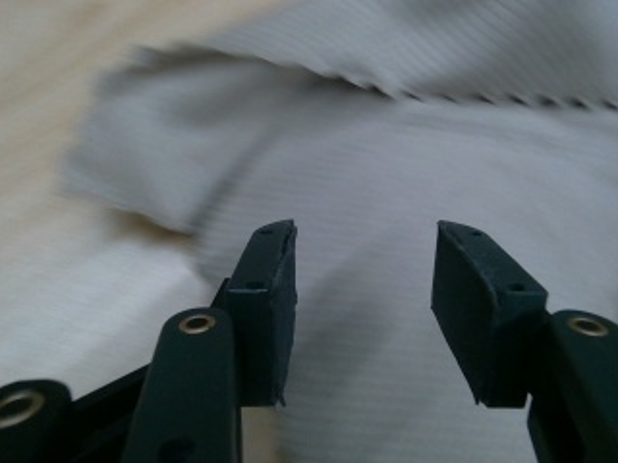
### Depth to the surface at (271,442), please.
The depth is 96 mm.

### From where the camera sits, does the surface at (167,137) lie nearer than the surface at (474,419)? Yes or no?
no

### Which one is more in the foreground, the surface at (323,51) or the surface at (112,211)?
the surface at (112,211)

### What's the distance between the surface at (223,170) and the surface at (112,211)?
Straight line: 36 mm.

### Say which is nearer to the lens: the surface at (223,170) or the surface at (474,33).
The surface at (223,170), I think.

